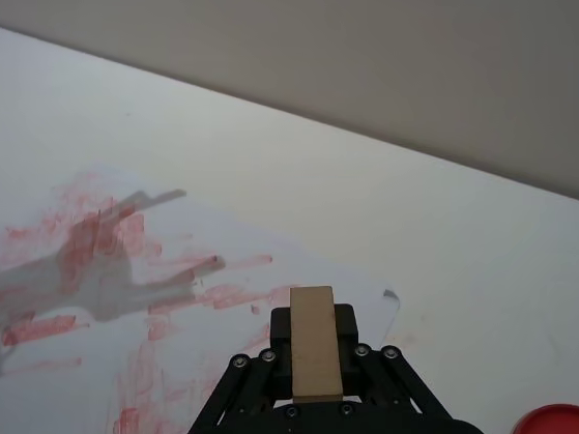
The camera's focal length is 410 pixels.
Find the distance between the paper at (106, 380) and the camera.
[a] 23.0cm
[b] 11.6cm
[a]
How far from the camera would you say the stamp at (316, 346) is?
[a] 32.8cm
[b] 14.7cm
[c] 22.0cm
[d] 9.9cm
[b]
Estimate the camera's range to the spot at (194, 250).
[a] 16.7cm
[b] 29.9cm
[b]
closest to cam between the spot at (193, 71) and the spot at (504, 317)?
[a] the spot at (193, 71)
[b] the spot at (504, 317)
[b]
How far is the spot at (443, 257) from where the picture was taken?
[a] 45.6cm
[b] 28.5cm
[b]
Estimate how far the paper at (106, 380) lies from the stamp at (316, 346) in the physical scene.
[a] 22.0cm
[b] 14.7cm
[b]
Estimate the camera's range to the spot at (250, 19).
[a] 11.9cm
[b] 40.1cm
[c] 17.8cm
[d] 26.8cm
[b]
